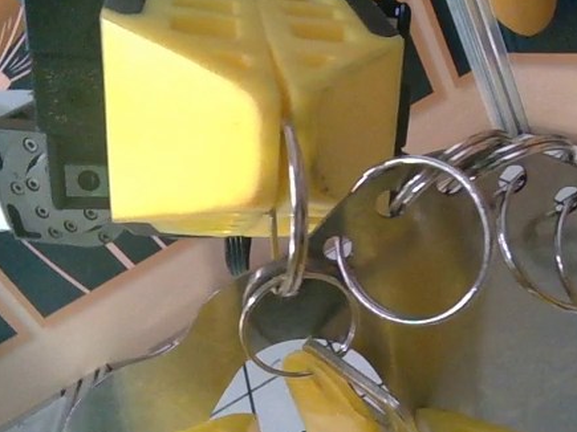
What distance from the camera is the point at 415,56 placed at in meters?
0.758

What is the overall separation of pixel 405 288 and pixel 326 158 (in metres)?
0.026

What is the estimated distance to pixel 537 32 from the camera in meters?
0.655

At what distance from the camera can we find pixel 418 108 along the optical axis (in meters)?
0.781

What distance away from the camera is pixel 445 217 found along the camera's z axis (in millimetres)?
84

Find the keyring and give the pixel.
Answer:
(296, 215)

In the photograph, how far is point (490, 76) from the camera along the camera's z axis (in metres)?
0.762

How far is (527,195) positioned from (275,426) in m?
0.457

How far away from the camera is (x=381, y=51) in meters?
0.087

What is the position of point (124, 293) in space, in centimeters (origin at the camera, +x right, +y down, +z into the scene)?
(-23.8, 11.3, 77.5)

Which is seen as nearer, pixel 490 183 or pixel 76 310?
pixel 490 183

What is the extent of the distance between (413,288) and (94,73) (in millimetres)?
99

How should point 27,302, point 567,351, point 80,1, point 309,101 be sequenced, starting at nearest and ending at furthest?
point 309,101 → point 567,351 → point 80,1 → point 27,302

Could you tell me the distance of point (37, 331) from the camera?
76.9 centimetres

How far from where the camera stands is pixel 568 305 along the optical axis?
9.0 cm

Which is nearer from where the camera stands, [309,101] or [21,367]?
[309,101]

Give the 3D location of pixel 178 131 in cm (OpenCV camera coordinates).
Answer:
(-1.6, -1.2, 7.8)

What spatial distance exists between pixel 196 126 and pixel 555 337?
7.4 centimetres
